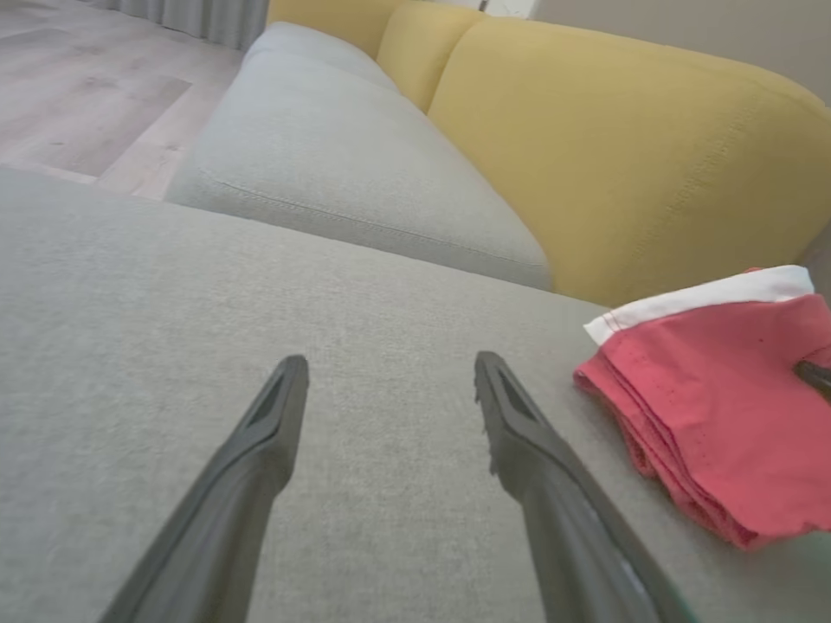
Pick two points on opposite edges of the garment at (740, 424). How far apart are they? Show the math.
Actual size ≈ 12.5 cm
Edge pixels: (709, 306), (771, 540)
Apparent size = √((771 − 709)² + (540 − 306)²) = 242 px
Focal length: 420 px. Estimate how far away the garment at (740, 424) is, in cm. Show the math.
Distance from the camera = focal length × actual size / apparent size = 420 × 12.5 / 242 = 21.7 cm
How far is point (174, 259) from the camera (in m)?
0.266
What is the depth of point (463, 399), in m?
0.245
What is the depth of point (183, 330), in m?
0.218
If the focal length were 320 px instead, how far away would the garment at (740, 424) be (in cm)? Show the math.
Distance from the camera = focal length × actual size / apparent size = 320 × 12.5 / 242 = 16.5 cm
